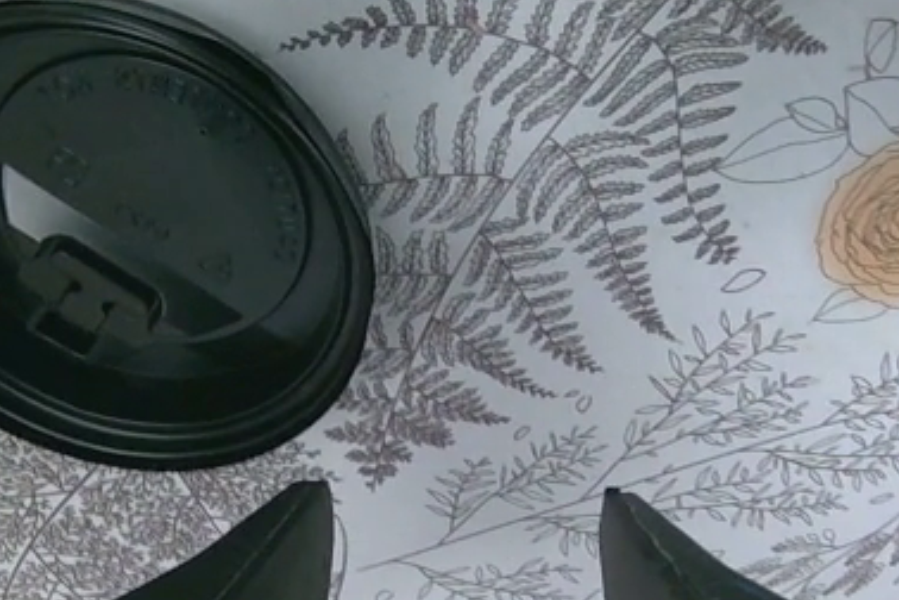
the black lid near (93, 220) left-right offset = 69 millimeters left
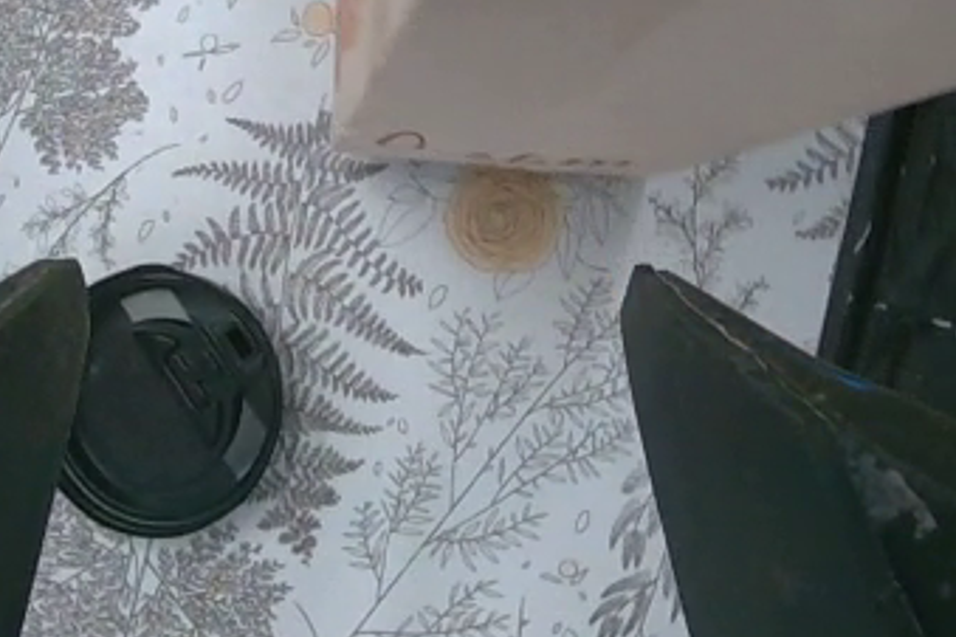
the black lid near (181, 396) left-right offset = 63 millimeters left
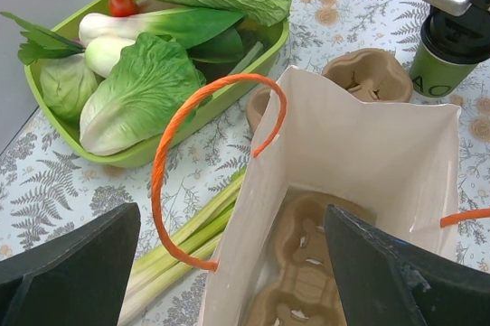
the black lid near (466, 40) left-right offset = 271 millimeters right
